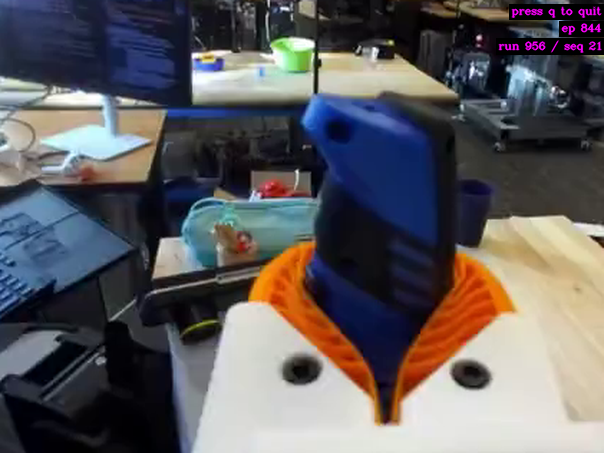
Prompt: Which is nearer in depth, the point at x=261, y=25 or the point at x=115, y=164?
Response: The point at x=115, y=164.

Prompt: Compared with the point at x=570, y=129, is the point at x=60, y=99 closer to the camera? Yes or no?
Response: Yes.

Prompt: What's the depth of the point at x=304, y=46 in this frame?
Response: 2.70 m.

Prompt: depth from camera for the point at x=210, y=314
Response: 0.27 m.

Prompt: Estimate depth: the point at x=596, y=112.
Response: 4.58 m.

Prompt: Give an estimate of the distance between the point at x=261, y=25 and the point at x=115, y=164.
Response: 2.88 m.

